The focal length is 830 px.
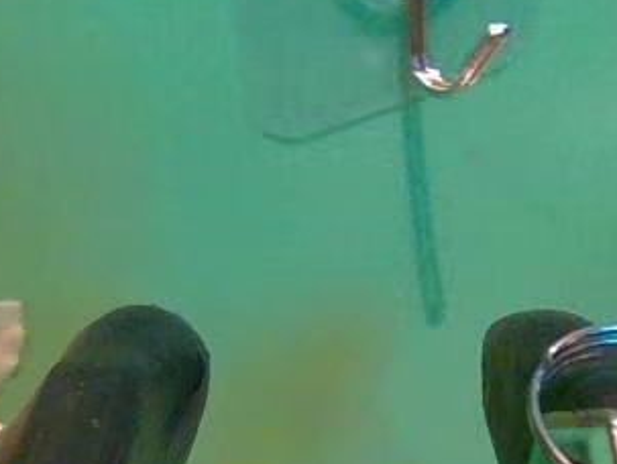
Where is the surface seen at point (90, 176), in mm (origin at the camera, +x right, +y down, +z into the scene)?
(-27, -7, 103)

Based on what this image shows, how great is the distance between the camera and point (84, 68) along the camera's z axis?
0.321 feet

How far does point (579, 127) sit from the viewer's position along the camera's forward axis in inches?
5.89

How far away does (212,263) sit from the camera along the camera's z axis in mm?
119

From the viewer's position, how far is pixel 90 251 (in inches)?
4.21

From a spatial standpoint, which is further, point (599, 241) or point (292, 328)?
point (599, 241)

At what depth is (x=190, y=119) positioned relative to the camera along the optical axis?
108 mm

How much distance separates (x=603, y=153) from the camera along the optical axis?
6.16 inches

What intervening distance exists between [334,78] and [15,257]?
50 millimetres

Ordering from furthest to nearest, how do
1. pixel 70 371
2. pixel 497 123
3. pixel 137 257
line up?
pixel 497 123
pixel 137 257
pixel 70 371

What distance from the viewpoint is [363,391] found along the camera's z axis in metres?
0.146

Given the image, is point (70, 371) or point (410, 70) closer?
point (70, 371)

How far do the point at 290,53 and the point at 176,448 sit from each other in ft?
0.178

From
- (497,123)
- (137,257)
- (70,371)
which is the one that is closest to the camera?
(70,371)

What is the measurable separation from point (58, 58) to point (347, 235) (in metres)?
0.054

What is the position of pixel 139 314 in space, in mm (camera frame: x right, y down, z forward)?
(-21, 10, 103)

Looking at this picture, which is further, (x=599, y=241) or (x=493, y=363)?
(x=599, y=241)

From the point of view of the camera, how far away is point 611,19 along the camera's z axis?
0.144m

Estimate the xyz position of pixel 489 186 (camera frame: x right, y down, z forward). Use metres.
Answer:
(0.031, -0.008, 0.143)

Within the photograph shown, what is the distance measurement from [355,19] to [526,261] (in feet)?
0.208

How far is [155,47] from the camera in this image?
0.335 feet
